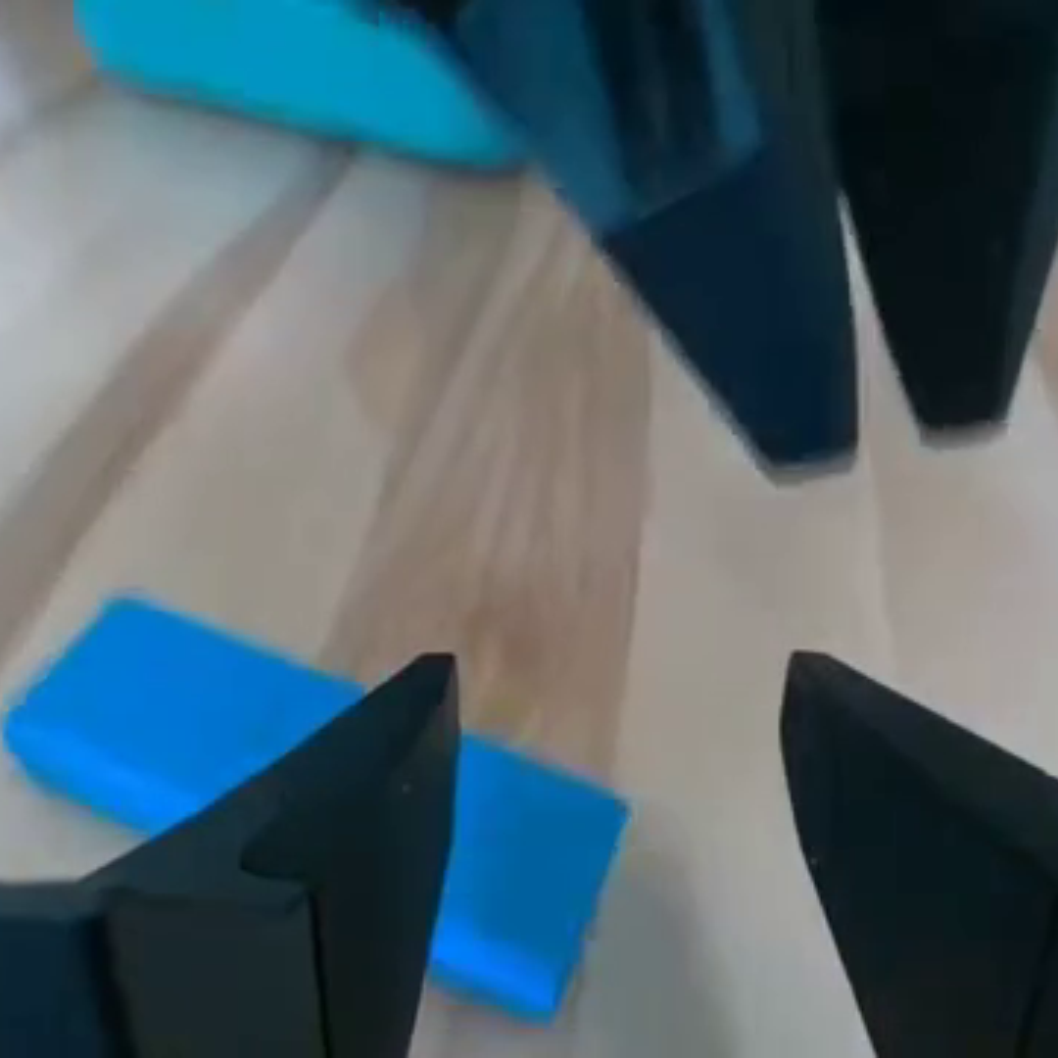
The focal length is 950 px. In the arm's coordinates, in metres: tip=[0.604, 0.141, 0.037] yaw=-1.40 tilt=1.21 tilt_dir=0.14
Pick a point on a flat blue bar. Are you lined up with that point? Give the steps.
Flat blue bar: pixel (207, 724)
Spot straight below the gripper: (601, 795)
Gap right in the image ≈ -0.049 m
Gap up in the image ≈ -0.001 m
Image right, in the arm's axes = (cos(yaw), sin(yaw)) = (cos(-1.40), sin(-1.40)) = (0.170, -0.985)
Image up, in the arm's axes = (-sin(yaw), cos(yaw)) = (0.985, 0.170)
Move = gap right × image right + gap up × image up = -0.049 × (0.170, -0.985) + (-0.001) × (0.985, 0.170) = (-0.009, 0.048) m
Target = tip + move = (0.604, 0.141) + (-0.009, 0.048) = (0.595, 0.189) m
Length of the move = √((-0.009)² + 0.048²) = 0.049 m
Lined up (within 0.02 m)? 0.049 ≥ 0.02, so no
